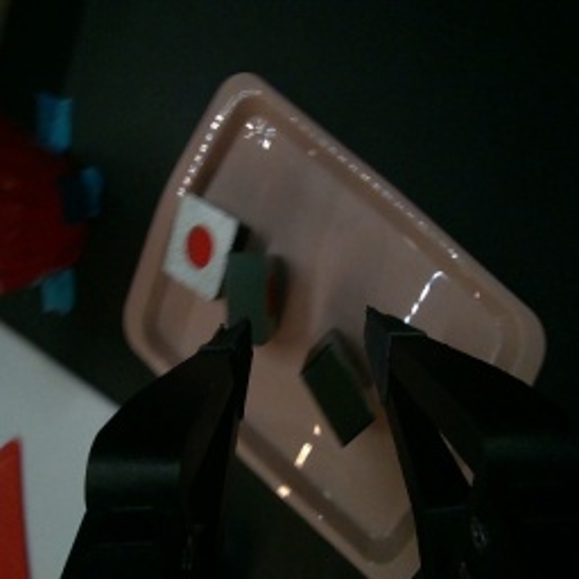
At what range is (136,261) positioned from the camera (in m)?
0.253

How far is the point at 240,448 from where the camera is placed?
0.230m

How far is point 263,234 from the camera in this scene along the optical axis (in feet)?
0.778

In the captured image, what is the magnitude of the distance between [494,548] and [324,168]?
7.28 inches

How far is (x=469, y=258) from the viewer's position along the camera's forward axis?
0.206 meters

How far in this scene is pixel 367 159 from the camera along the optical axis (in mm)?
224

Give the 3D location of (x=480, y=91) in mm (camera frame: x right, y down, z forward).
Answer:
(114, -90, 212)

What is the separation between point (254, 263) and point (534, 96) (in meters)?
0.181

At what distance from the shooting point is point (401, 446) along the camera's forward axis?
0.118 m

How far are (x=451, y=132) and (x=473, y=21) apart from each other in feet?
0.168

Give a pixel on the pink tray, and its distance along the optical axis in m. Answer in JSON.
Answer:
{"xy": [419, 227], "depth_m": 0.210}

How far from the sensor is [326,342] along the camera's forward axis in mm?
208

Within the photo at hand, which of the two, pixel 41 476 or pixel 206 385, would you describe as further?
pixel 41 476

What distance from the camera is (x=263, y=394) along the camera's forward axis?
239mm

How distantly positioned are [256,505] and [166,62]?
9.40 inches

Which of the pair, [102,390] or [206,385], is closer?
[206,385]

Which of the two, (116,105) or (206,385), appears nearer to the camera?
(206,385)

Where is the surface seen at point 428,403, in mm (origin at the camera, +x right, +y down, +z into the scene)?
(37, 23, 96)
